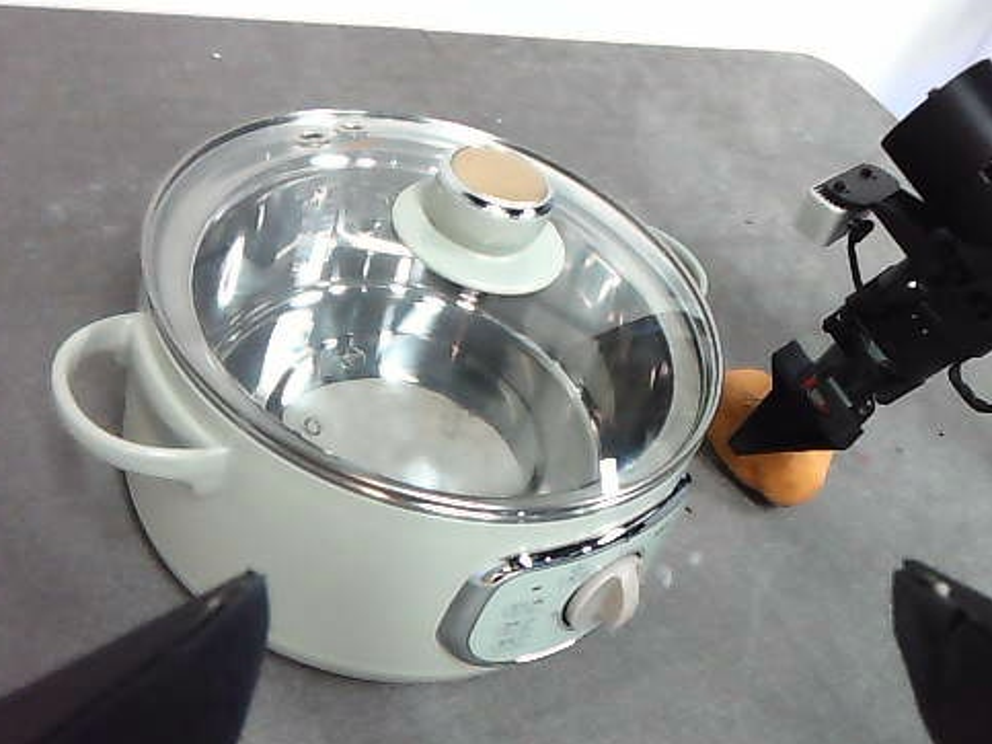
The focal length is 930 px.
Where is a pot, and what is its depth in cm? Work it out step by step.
Pixel: (321, 551)
Edge pixels: (142, 236), (647, 552)
Span in the image = √((647 - 142)² + (552 - 236)²) = 596 px
Physical span ≈ 22.4 cm
Depth = focal length × physical span / span in the image = 930 × 22.4 / 596 = 35.0 cm
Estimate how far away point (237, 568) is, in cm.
34.8
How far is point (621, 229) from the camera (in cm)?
47.4
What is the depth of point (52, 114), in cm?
59.6
